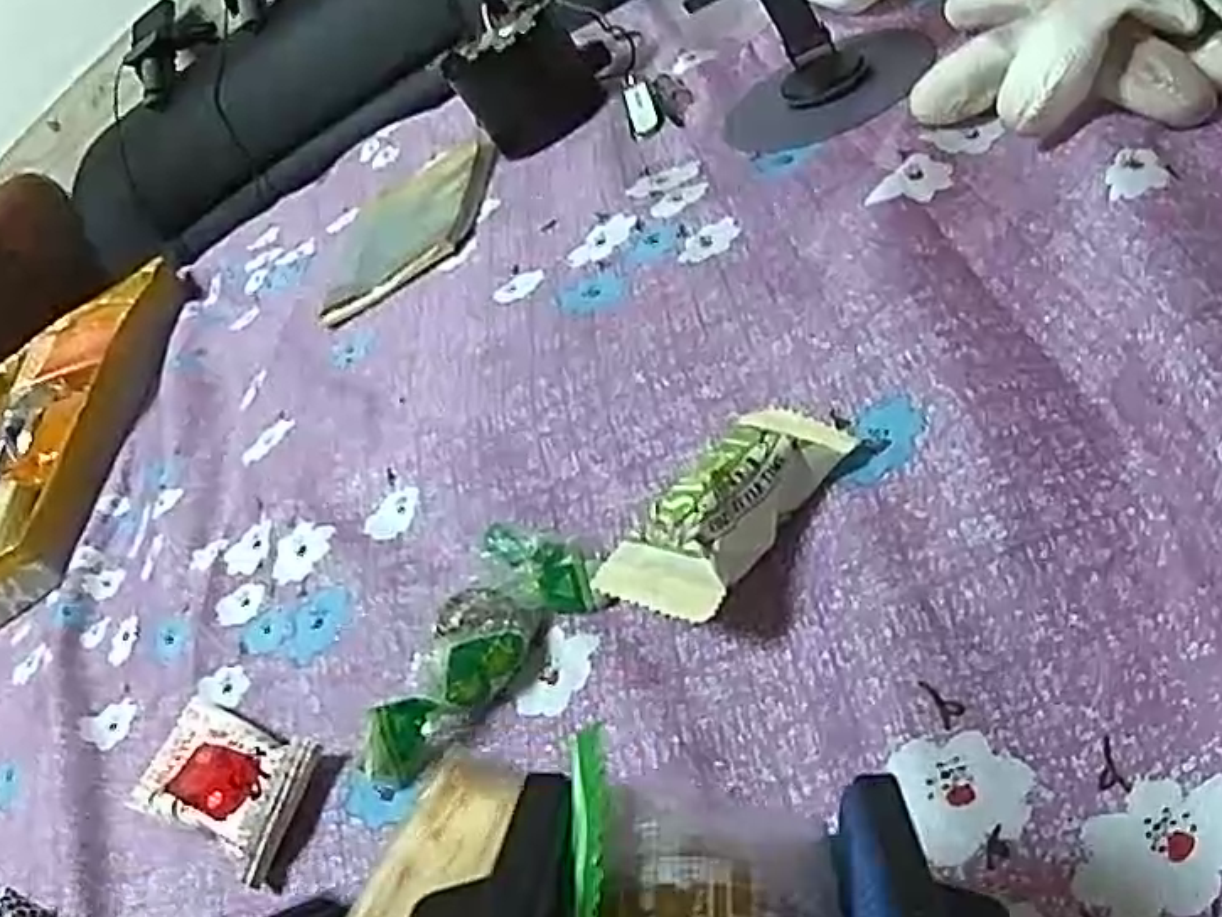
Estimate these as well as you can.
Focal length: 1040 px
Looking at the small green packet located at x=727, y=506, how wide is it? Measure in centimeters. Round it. I'd put it at 2 centimeters.
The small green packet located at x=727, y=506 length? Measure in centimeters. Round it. My estimate is 5 centimeters.
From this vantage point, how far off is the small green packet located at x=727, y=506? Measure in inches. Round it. Roughly 8 inches.
